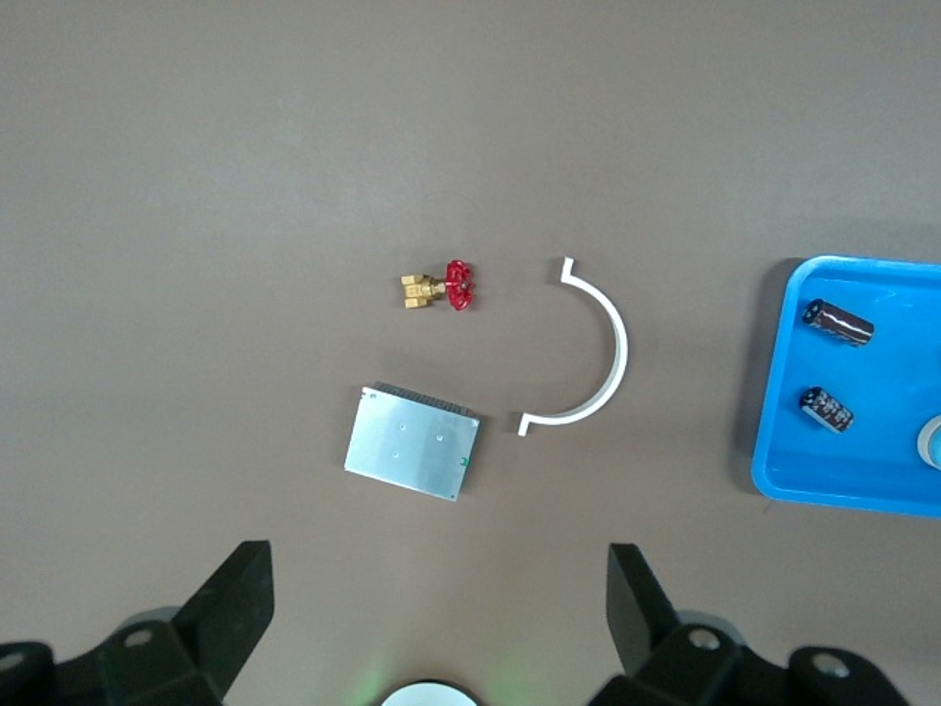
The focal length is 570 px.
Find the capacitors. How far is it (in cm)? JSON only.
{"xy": [837, 319], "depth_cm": 57.6}
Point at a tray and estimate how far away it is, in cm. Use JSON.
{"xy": [778, 441], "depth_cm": 63.0}
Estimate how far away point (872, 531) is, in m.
0.65
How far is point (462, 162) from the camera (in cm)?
59.9
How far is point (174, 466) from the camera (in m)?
0.68
